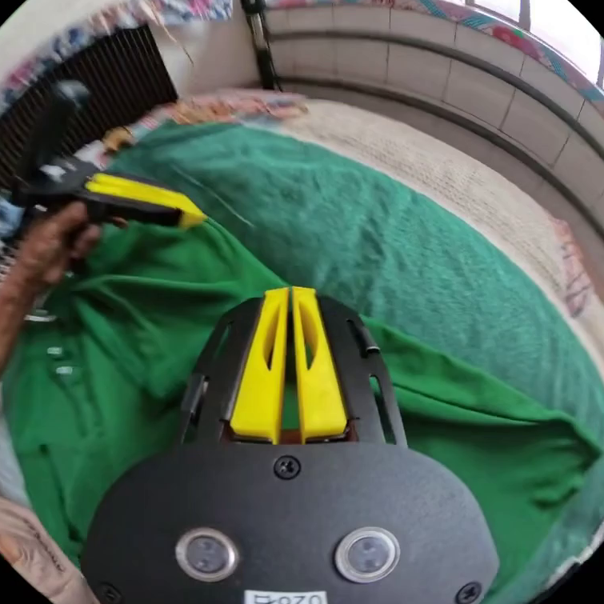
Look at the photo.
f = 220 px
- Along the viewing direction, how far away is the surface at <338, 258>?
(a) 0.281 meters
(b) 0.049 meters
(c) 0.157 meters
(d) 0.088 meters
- (a) 0.281 meters
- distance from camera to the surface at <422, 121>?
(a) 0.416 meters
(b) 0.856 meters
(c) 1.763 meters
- (b) 0.856 meters
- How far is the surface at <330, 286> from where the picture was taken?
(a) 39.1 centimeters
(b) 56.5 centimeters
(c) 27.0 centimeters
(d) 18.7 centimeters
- (c) 27.0 centimeters
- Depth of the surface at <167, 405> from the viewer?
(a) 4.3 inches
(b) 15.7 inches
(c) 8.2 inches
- (c) 8.2 inches
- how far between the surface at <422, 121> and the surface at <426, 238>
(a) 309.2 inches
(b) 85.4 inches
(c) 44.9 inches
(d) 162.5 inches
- (c) 44.9 inches
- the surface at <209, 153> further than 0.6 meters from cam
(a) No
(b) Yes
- (a) No
